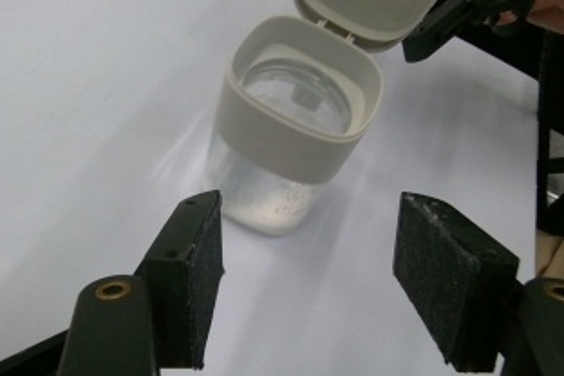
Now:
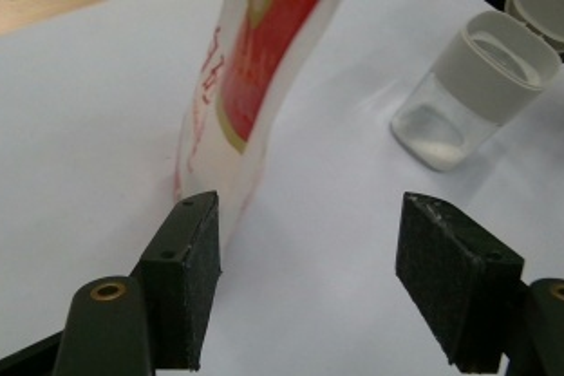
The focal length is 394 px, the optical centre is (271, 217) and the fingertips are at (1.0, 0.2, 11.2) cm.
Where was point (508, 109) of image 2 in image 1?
[330, 165]
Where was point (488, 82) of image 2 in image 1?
[287, 142]
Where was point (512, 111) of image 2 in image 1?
[336, 164]
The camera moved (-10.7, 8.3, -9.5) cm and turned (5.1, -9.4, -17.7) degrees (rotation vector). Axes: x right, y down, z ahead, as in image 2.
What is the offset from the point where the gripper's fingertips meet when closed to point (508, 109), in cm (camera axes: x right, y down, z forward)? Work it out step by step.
In image 1: (330, 165)
Lens distortion: small
With the camera's turn undone = (330, 165) rotated by (-5.1, 9.4, 17.7) degrees = (405, 230)
Shift in y = 230 − 109 = 121 px
Pixels from centre = 230 − 217 = 13 px
Depth = (focal length × move down − pixels from centre × move ahead) ÷ shift = (394 × 8.3 − 13 × (-9.5)) ÷ 121 = (3270.2 − (-123.5)) ÷ 121 = 3393.7 ÷ 121 = 28.0 cm
Right of the camera ≈ 17.1 cm
Down from the camera ≈ -7.8 cm
Offset = (right, down, depth) − fingertips = (17.1, -7.8, 28.0) − (1.0, 0.2, 11.2) = (16.1, -8.0, 16.8) cm
Between the fingers? no
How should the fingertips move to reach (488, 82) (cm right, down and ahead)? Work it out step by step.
In image 1: (287, 142)
Lens distortion: small
With the camera's turn undone = (287, 142) rotated by (-5.1, 9.4, 17.7) degrees = (368, 194)
Shift in x = 368 − 488 = -120 px
Pixels from centre = 368 − 271 = 97 px
Depth = (focal length × move right − pixels from centre × move ahead) ÷ shift = (394 × (-10.7) − 97 × (-9.5)) ÷ (-120) = (-4215.8 − (-921.5)) ÷ (-120) = -3294.3 ÷ (-120) = 27.5 cm
Right of the camera ≈ 15.4 cm
Down from the camera ≈ -9.5 cm
Offset = (right, down, depth) − fingertips = (15.4, -9.5, 27.5) − (1.0, 0.2, 11.2) = (14.4, -9.7, 16.3) cm
Between the fingers? no
